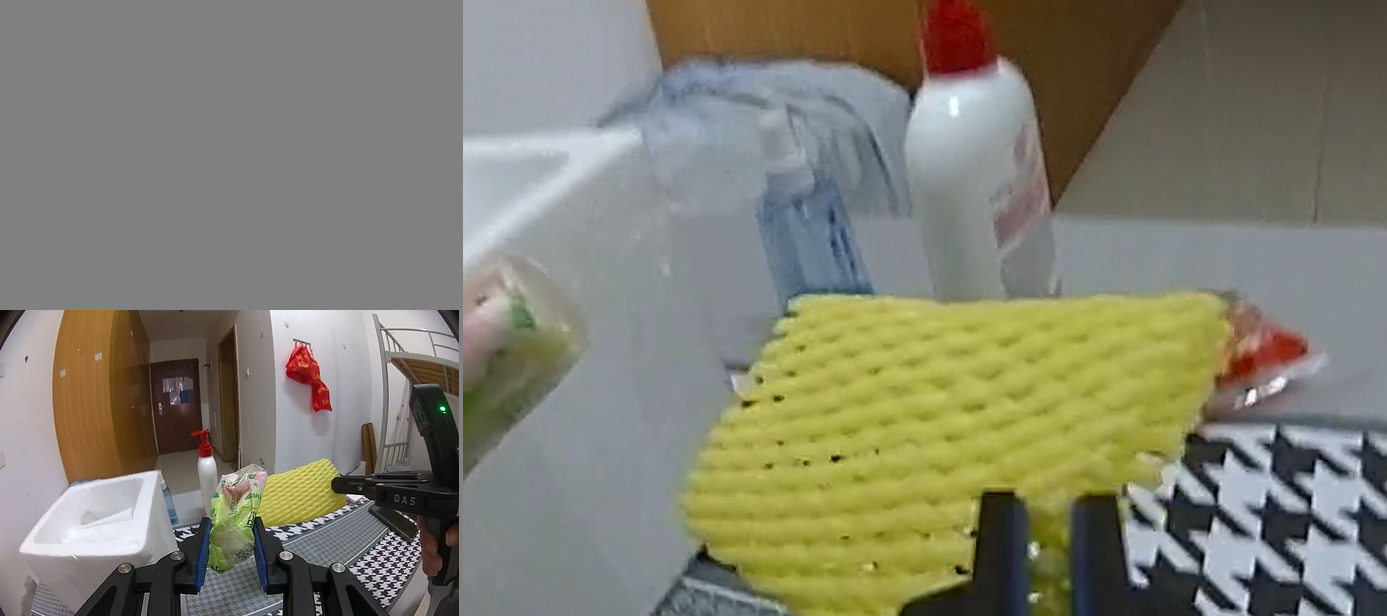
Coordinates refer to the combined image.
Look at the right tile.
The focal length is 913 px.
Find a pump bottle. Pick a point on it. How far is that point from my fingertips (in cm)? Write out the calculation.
Where the fingertips would meet: at (1053, 534), depth ≈ 12.9 cm
Pump bottle: at (977, 166), depth ≈ 33.8 cm
Forward = object depth - fingertip depth = 33.8 - 12.9 = 20.9 cm
Right of the fingertips ≈ -2.7 cm
Down from the fingertips ≈ -8.0 cm
Distance = √(forward² + right² + down²) = √(20.9² + (-2.7)² + (-8.0)²) = 22.5 cm
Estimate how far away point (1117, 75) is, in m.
2.577
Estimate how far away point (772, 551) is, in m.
0.160
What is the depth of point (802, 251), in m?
0.424
